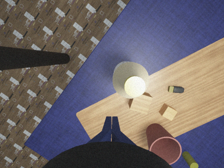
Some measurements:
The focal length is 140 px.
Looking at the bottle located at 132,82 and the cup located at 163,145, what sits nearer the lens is the bottle.
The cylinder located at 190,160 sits 0.373 metres from the camera.
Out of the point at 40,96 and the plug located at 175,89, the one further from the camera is the point at 40,96.
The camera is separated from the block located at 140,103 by 0.339 metres.
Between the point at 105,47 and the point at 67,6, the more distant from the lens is the point at 67,6.
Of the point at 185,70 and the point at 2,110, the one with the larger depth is the point at 2,110.
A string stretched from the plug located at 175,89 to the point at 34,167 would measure 1.606 metres.
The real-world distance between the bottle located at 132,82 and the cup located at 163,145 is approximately 0.270 metres.
